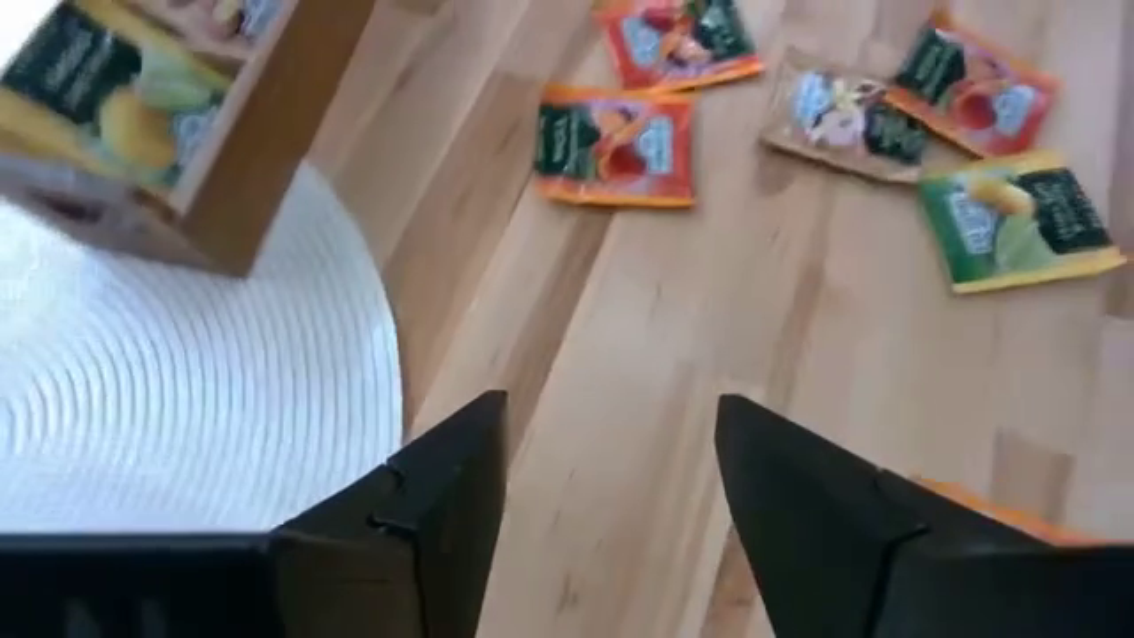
Q: From the camera's view, to catch the pale vanilla-type packet at pixel column 833, row 124 before it topples sideways into the orange-red tea packet at pixel column 615, row 133, put the support on its left or right side?
A: left
Q: An arrow in the image starts at the yellow-green packet at pixel column 1017, row 227 and ends at the orange-red tea packet at pixel column 615, row 133. Ignoring vertical movement, which way does it point, left or right?
A: left
Q: When a scanner sweeps this picture from top to bottom, does it reach the yellow-green packet at pixel column 1017, row 227 earlier than the pale vanilla-type packet at pixel column 833, row 124?
A: no
Q: Is the pale vanilla-type packet at pixel column 833, row 124's pixel column index in the image lower than the yellow-green packet at pixel column 1017, row 227's?
A: yes
Q: If the photo is trimmed a little at a time from the bottom, which of the pale vanilla-type packet at pixel column 833, row 124 or the yellow-green packet at pixel column 1017, row 227 gets cut off first?
A: the yellow-green packet
